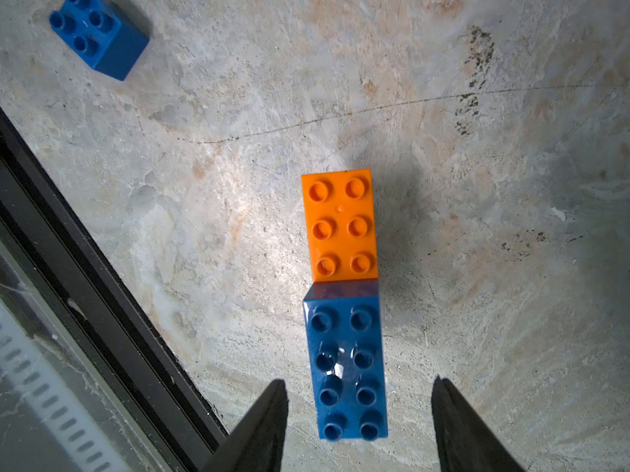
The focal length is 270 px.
- How far should I advance the hand so its fingertips are level with the orange brick at [340, 192]? In metres, please.
- ~0.055 m.
- Side offset from my fingertips to the dark blue brick at [342, 313]? In metres, please.
- 0.004 m left.
- how much do we shift the wrist sideways to center the fingers on the orange brick at [340, 192]
In metres, please.
- 0.006 m left.
- Based on the hand-eye camera, up or down to aim at the dark blue brick at [342, 313]?
- Up.
- How far up or down in the gripper frame must the TCP shift to be aligned with the orange brick at [340, 192]? In metres, please.
- 0.051 m up.
- How far in front of the end effector tip, along its axis, is the dark blue brick at [342, 313]? In metres, please.
- ~0.024 m.
